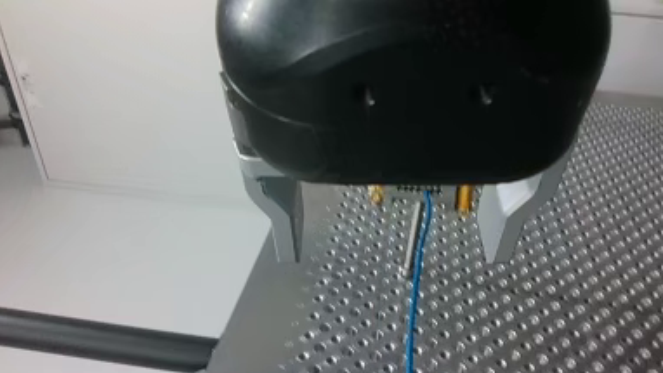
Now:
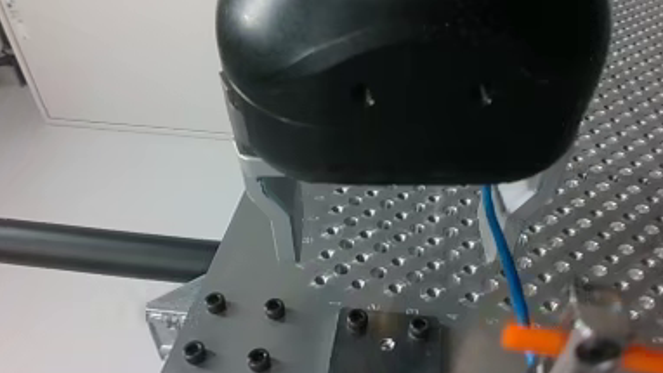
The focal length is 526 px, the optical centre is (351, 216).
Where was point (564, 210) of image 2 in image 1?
[497, 322]
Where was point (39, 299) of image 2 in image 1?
[27, 359]
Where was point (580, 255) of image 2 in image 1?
[505, 363]
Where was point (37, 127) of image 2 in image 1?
[36, 188]
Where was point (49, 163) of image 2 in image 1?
[46, 224]
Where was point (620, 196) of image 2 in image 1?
[543, 311]
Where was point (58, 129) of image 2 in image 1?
[56, 190]
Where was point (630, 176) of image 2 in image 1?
[554, 293]
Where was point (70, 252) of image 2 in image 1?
[90, 344]
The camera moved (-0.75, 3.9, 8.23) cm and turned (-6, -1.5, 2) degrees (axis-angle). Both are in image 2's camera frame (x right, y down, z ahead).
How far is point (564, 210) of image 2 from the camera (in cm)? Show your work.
Same point in image 1: (497, 322)
Lens distortion: small
Without the rotation = (497, 322) rotated by (6, 1.5, -2) degrees = (512, 261)
Parallax in x = 512 - 564 = -52 px
Pixels from centre = 512 - 351 = 161 px
Depth = (focal length * move right - pixels from centre * move ahead) / parallax = (526 * (-0.75) - 161 * 8.23) / (-52) = (-394.5 - 1325.03) / (-52) = -1719.53 / (-52) = 33.1 cm
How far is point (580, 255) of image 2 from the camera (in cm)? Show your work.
Same point in image 1: (505, 363)
Lens distortion: small
Without the rotation = (505, 363) rotated by (6, 1.5, -2) degrees = (520, 300)
Parallax in x = 520 - 580 = -60 px
Pixels from centre = 520 - 351 = 169 px
Depth = (focal length * move right - pixels from centre * move ahead) / parallax = (526 * (-0.75) - 169 * 8.23) / (-60) = (-394.5 - 1390.87) / (-60) = -1785.37 / (-60) = 29.8 cm
